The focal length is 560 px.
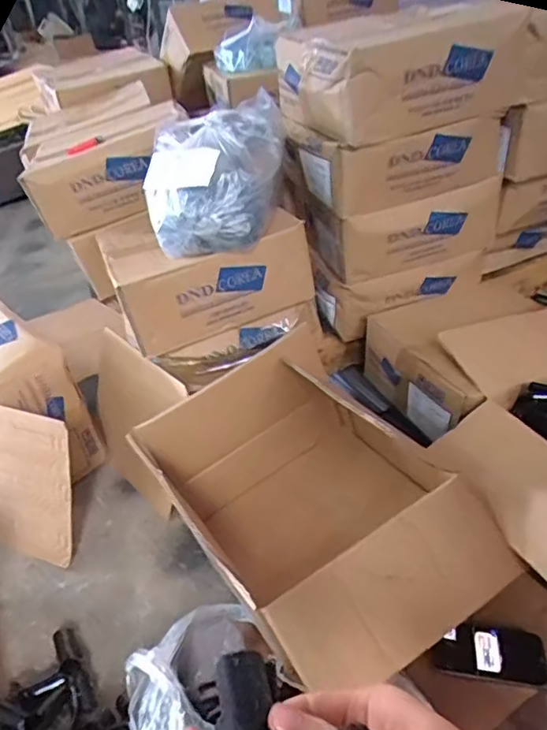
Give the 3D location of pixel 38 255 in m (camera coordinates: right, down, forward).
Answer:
(-0.881, -0.412, 2.081)

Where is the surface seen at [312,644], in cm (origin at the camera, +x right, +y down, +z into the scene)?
(4.4, 31.3, 62.3)

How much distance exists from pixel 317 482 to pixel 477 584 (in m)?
0.365

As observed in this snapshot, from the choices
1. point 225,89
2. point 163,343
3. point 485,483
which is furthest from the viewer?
point 225,89

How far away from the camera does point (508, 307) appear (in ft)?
3.579

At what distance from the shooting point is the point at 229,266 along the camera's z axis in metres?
0.902

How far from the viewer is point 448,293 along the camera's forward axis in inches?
41.81

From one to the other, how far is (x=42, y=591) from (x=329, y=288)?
0.734m

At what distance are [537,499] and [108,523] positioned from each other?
702 millimetres

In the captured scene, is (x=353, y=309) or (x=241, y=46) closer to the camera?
(x=353, y=309)

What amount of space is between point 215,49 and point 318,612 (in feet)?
5.265

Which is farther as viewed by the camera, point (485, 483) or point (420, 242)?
point (420, 242)

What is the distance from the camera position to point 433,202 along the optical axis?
0.984m

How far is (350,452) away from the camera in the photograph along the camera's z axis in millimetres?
953

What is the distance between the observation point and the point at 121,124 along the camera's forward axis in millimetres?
1267

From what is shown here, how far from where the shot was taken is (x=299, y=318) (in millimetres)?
1014

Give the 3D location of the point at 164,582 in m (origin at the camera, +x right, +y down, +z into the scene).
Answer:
(-0.174, 0.348, 0.887)

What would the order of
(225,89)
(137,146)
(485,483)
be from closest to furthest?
(485,483), (137,146), (225,89)

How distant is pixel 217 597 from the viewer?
2.755 ft

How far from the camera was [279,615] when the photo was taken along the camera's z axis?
63.6 centimetres

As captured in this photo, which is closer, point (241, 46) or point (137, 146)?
point (137, 146)

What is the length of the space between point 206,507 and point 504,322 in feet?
1.846

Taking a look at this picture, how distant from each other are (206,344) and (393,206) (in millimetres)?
403
